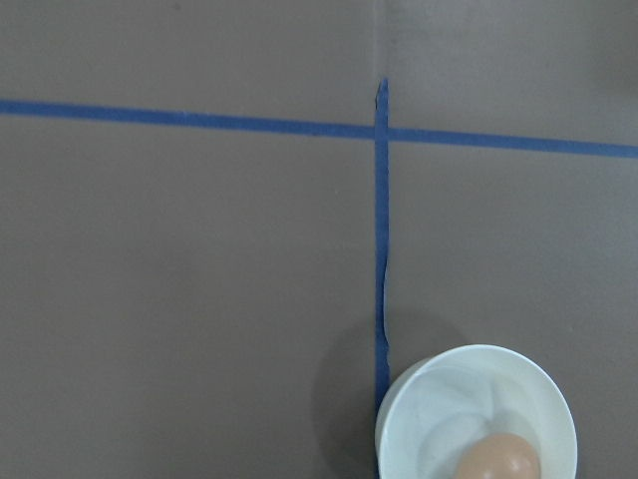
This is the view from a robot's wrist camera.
Of the surface at (512, 127) and the surface at (101, 190), the one with the larger depth is the surface at (512, 127).
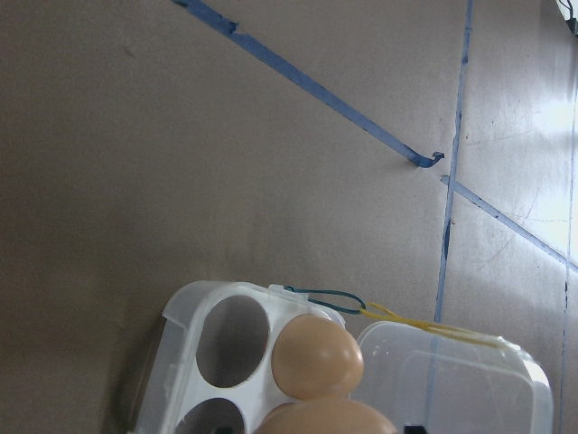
Of the surface at (287, 278) and the surface at (432, 42), the one with the larger depth is the surface at (432, 42).
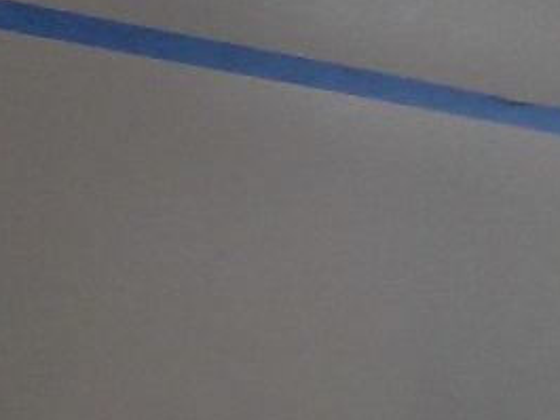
Of the surface at (411, 98) and the surface at (45, 131), the one with the larger depth is the surface at (411, 98).
